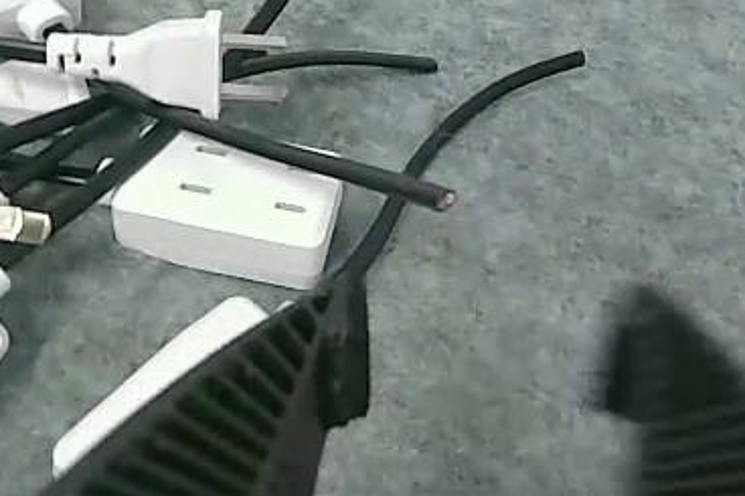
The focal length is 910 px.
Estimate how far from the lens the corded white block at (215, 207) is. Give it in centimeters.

20.5 cm

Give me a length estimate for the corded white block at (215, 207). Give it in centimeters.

4.7 cm

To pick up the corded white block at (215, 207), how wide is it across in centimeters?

2.8 cm

